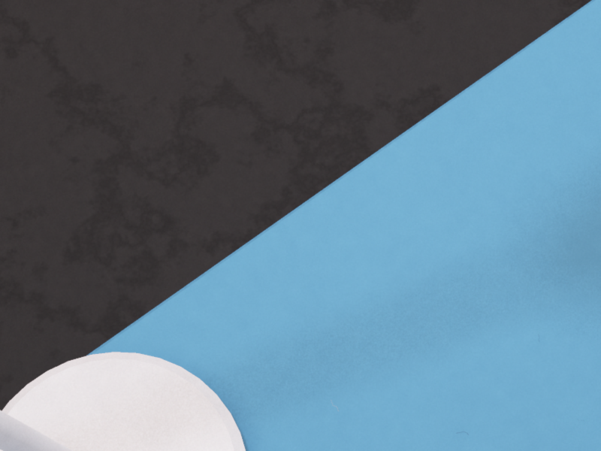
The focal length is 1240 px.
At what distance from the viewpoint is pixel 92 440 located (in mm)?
556

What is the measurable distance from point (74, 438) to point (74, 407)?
0.58 inches

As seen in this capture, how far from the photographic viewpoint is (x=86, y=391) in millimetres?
566

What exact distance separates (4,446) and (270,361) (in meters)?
0.177

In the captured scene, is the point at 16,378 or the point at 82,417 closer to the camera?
the point at 82,417

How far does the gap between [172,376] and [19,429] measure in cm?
13.3

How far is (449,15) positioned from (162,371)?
1192 mm

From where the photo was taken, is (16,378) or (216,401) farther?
(16,378)

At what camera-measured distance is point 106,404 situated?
563 mm

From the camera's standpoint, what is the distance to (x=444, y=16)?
1677 millimetres

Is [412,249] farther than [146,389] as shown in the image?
Yes

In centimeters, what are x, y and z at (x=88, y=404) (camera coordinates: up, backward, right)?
(-8.1, -56.3, -9.6)

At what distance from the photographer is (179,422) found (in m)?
0.559

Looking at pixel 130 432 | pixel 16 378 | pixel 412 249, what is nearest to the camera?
pixel 130 432

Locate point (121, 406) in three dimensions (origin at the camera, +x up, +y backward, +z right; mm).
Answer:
(-82, -563, -81)

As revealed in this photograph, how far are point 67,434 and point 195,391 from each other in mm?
60

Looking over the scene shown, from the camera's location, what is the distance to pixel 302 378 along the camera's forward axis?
58.7cm

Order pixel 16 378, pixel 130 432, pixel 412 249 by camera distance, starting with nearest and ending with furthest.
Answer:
pixel 130 432 < pixel 412 249 < pixel 16 378

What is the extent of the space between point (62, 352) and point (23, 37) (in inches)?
17.86

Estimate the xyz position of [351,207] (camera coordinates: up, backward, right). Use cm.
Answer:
(0.9, -62.4, 2.6)

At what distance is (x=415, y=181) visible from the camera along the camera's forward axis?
24.81 inches

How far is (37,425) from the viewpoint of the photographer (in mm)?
559

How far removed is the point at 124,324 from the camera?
1.493 meters
